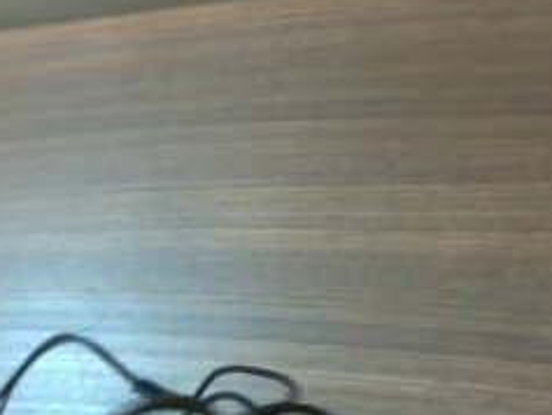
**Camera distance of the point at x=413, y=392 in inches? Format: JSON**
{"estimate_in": 14.3}

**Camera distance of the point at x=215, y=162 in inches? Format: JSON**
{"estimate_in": 18.1}

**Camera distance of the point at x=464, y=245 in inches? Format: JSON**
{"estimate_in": 15.2}

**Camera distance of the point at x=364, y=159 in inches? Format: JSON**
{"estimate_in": 16.8}

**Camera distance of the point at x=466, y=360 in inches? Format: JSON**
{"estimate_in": 14.2}

